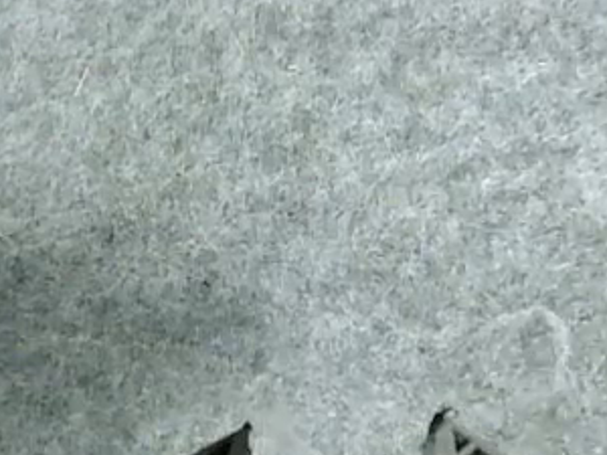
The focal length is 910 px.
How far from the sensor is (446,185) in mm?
171

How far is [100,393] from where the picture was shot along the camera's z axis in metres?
0.173

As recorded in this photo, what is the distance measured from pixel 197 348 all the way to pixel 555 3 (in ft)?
0.302

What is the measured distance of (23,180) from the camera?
0.181 meters

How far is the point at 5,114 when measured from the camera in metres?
0.183

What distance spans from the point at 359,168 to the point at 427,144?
13 mm

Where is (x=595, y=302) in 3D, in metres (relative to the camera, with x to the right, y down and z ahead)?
(0.053, 0.014, 0.165)

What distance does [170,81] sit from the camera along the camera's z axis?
0.180m

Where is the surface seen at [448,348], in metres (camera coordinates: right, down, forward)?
(0.027, 0.022, 0.167)

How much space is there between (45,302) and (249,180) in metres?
0.046

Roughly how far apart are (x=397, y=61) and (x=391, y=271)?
39mm

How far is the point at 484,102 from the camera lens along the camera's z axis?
0.173 metres

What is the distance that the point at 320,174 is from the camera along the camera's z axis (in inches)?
6.86

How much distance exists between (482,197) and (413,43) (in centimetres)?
3.2

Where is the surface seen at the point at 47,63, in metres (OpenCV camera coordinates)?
(-0.050, -0.032, 0.184)

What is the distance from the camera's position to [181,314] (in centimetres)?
17.4

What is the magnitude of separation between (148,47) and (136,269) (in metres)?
0.043

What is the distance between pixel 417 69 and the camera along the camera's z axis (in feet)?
0.574
